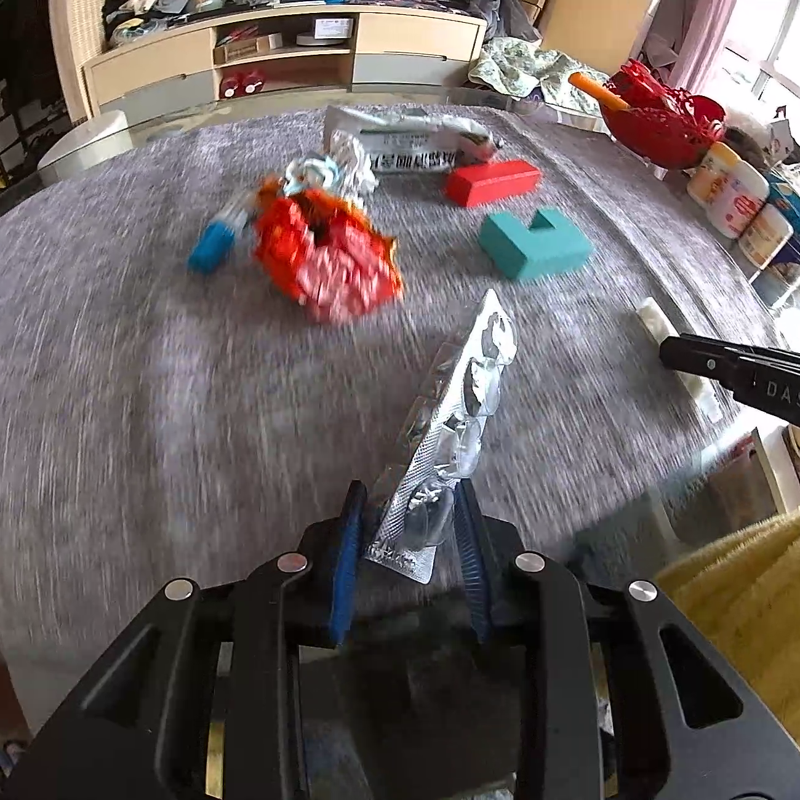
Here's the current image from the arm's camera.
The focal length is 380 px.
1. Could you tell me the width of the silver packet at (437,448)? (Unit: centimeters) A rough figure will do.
3 cm
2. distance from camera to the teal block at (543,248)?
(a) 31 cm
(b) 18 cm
(b)
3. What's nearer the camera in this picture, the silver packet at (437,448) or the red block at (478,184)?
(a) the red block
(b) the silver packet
(b)
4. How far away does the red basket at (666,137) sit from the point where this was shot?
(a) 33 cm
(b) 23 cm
(a)
